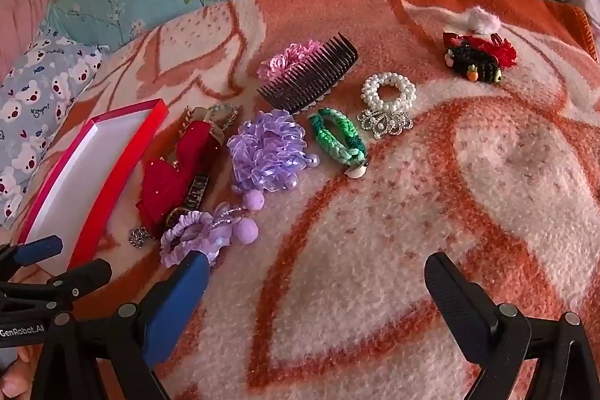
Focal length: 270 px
<question>Hmm, which would you say is smaller in real life, the green braided clip or the dark comb?
(A) the green braided clip (B) the dark comb</question>
<answer>A</answer>
<question>Does the green braided clip lie farther from the camera than the pink scrunchie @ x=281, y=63, or closer to it?
(A) farther (B) closer</question>
<answer>B</answer>
<question>What vertical direction in the picture is the dark comb from the green braided clip, up or down?
(A) down (B) up</question>
<answer>B</answer>
<question>The spot occupied by the dark comb @ x=313, y=79 is where the pink scrunchie @ x=281, y=63 needs to end up; what move in the camera's left/right, up/down and forward/back directions gets it there?
(A) left by 40 mm, then up by 33 mm, then back by 28 mm (B) right by 40 mm, then up by 33 mm, then back by 28 mm (C) right by 40 mm, then down by 33 mm, then back by 28 mm (D) left by 40 mm, then down by 33 mm, then back by 28 mm</question>
<answer>C</answer>
